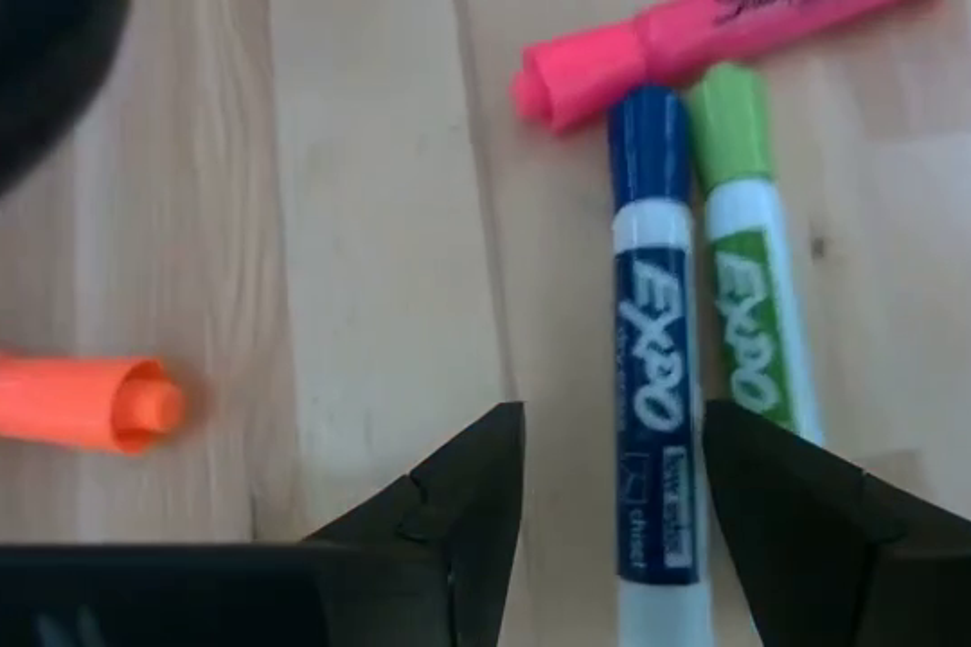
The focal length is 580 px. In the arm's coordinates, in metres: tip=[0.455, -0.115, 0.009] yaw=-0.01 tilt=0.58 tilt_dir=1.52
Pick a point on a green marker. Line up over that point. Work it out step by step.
Green marker: pixel (752, 333)
Spot straight below the gripper: (619, 431)
Error right in the picture ≈ 0.027 m
Error up in the picture ≈ 0.019 m
Picture right, in the arm's axes = (cos(yaw), sin(yaw)) = (cos(-0.01), sin(-0.01)) = (1.000, -0.010)
Picture up, in the arm's axes = (-sin(yaw), cos(yaw)) = (0.010, 1.000)
Move = error right × picture right + error up × picture up = 0.027 × (1.000, -0.010) + 0.019 × (0.010, 1.000) = (0.027, 0.019) m
New position = tip + move = (0.455, -0.115) + (0.027, 0.019) = (0.482, -0.096) m
Distance to move = √(0.027² + 0.019²) = 0.033 m
Lined up before moving (within 0.02 m)? 0.033 ≥ 0.02, so no
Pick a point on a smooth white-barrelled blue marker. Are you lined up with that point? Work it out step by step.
Smooth white-barrelled blue marker: pixel (651, 389)
Spot straight below the gripper: (619, 431)
Error right in the picture ≈ 0.006 m
Error up in the picture ≈ 0.008 m
Picture right, in the arm's axes = (cos(yaw), sin(yaw)) = (cos(-0.01), sin(-0.01)) = (1.000, -0.010)
Picture up, in the arm's axes = (-sin(yaw), cos(yaw)) = (0.010, 1.000)
Move = error right × picture right + error up × picture up = 0.006 × (1.000, -0.010) + 0.008 × (0.010, 1.000) = (0.006, 0.008) m
New position = tip + move = (0.455, -0.115) + (0.006, 0.008) = (0.461, -0.107) m
Distance to move = √(0.006² + 0.008²) = 0.010 m
Lined up (within 0.02 m)? 0.010 < 0.02, so yes
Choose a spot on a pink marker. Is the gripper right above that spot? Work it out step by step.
Pink marker: pixel (680, 44)
Spot straight below the gripper: (619, 431)
Error right in the picture ≈ 0.014 m
Error up in the picture ≈ 0.083 m
Picture right, in the arm's axes = (cos(yaw), sin(yaw)) = (cos(-0.01), sin(-0.01)) = (1.000, -0.010)
Picture up, in the arm's axes = (-sin(yaw), cos(yaw)) = (0.010, 1.000)
Move = error right × picture right + error up × picture up = 0.014 × (1.000, -0.010) + 0.083 × (0.010, 1.000) = (0.015, 0.083) m
New position = tip + move = (0.455, -0.115) + (0.015, 0.083) = (0.470, -0.032) m
Distance to move = √(0.015² + 0.083²) = 0.084 m
Lined up (within 0.02 m)? 0.084 ≥ 0.02, so no
